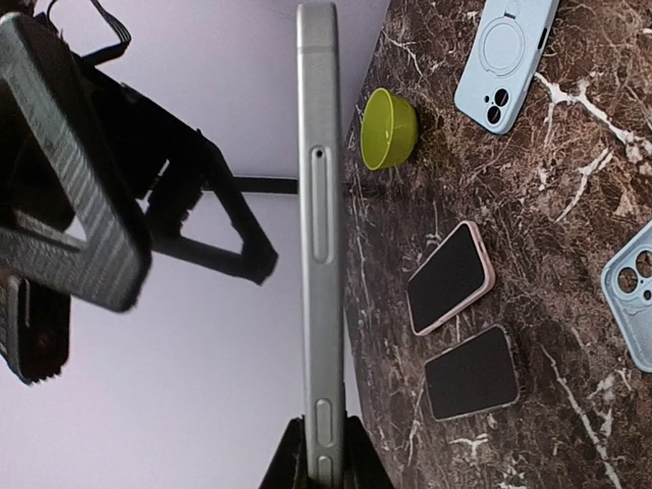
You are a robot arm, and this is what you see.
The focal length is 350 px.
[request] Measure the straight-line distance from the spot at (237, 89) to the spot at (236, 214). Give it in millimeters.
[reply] 646mm
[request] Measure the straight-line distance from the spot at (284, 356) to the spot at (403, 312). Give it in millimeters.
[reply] 316mm
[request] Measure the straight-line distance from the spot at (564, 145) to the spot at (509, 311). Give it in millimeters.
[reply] 147mm
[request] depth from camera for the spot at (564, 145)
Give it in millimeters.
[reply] 209mm
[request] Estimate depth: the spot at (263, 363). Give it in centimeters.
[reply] 67.3cm
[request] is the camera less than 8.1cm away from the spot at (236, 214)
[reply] no
